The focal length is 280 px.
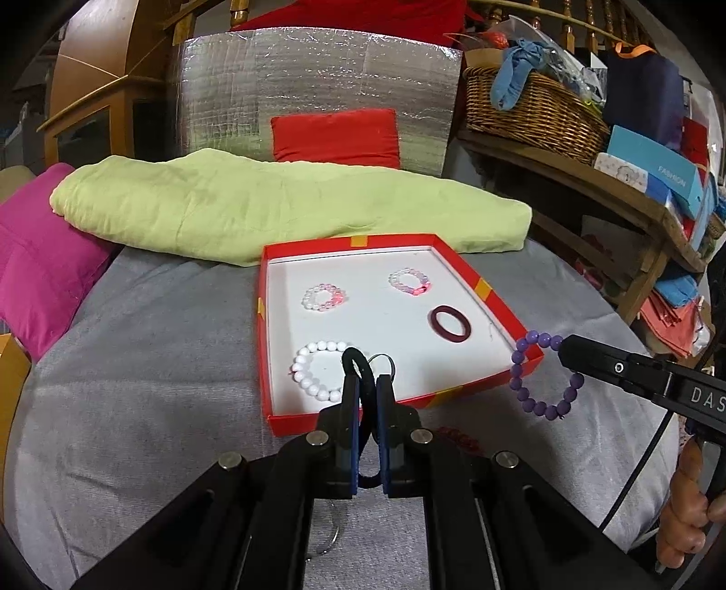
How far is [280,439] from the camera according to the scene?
0.191 meters

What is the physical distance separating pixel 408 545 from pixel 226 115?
108.3cm

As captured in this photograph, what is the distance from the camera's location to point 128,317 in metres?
0.264

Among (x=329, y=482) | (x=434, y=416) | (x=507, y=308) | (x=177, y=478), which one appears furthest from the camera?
(x=507, y=308)

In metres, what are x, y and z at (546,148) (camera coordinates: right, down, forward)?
(0.488, -0.429, 0.520)

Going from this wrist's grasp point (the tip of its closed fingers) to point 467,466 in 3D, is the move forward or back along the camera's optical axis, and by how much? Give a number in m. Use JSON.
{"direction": "back", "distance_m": 0.062}

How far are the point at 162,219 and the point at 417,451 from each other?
15.91 inches

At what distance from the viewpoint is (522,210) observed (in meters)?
0.467

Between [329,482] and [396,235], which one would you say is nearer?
[329,482]

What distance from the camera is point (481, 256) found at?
474 millimetres

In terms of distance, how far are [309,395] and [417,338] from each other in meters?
0.125

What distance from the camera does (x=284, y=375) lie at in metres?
0.233

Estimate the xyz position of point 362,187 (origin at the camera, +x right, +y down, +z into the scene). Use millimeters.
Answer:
(1, -210, 442)

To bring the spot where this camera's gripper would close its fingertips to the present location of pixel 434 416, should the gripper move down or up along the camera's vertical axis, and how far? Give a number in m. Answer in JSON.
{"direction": "down", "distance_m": 0.053}

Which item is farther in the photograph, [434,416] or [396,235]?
[396,235]

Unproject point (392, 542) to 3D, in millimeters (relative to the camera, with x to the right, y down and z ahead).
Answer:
(20, 151, 135)

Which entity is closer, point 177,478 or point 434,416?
point 177,478

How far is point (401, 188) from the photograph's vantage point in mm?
477

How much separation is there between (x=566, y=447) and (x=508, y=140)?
0.795m

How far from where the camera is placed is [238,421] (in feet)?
0.650

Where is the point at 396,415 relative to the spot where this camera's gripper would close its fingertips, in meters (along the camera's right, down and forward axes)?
(0.012, 0.002, -0.038)

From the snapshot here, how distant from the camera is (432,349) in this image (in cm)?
27.2

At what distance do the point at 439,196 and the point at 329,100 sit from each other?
1.984 ft

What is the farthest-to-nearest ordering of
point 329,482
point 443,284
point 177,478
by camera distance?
1. point 443,284
2. point 177,478
3. point 329,482

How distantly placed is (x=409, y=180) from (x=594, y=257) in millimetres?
616

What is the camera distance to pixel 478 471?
68 millimetres

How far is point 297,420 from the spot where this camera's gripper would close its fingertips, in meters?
0.079
